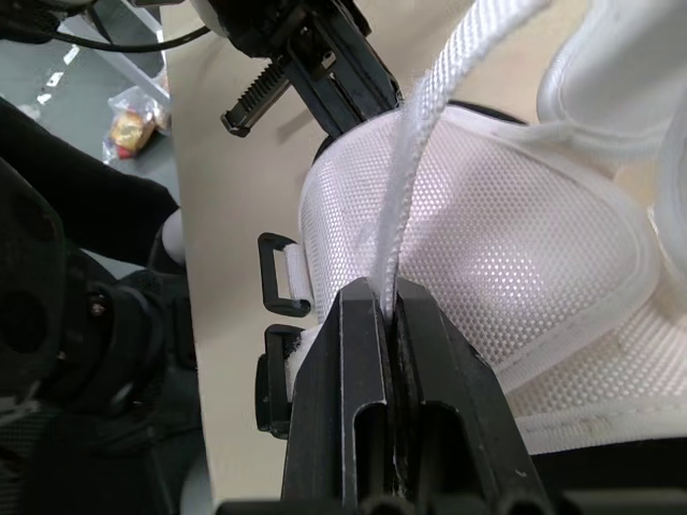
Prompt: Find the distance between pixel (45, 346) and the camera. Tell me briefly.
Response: From the lens, pixel (45, 346) is about 21.9 centimetres away.

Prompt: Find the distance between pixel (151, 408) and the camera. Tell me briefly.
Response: From the lens, pixel (151, 408) is about 30.8 centimetres away.

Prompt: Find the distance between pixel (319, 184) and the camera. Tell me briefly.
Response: From the lens, pixel (319, 184) is about 14.3 centimetres away.

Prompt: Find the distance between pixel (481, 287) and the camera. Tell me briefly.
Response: From the lens, pixel (481, 287) is about 10.1 centimetres away.

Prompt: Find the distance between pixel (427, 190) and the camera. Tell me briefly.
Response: From the lens, pixel (427, 190) is about 11.7 centimetres away.

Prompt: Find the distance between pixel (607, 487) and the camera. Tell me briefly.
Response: From the lens, pixel (607, 487) is about 9.6 centimetres away.

